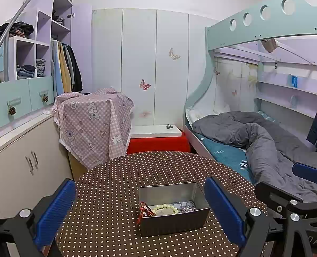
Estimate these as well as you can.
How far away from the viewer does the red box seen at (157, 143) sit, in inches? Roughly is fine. 67 inches
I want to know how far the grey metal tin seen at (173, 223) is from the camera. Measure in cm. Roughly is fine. 28 centimeters
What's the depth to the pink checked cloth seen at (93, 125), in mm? 1170 millimeters
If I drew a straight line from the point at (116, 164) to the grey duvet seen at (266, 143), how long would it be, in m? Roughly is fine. 0.98 meters
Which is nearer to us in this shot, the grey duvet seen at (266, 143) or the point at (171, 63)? the grey duvet seen at (266, 143)
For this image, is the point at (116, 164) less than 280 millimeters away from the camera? no
